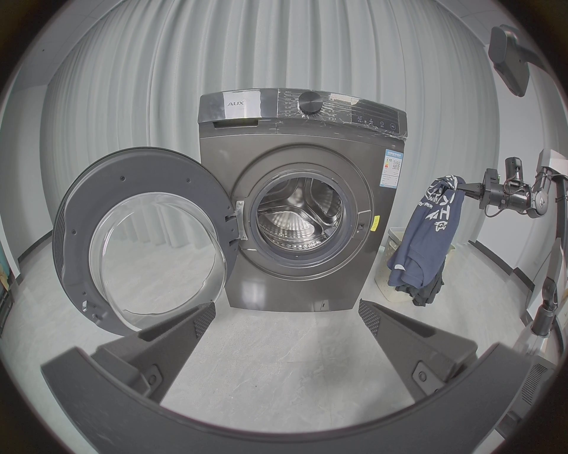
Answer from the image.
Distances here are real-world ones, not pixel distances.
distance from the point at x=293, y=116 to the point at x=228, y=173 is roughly 226mm
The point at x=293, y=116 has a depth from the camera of 322mm.
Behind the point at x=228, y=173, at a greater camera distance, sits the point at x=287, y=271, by 149mm.
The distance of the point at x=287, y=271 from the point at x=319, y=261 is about 122mm.
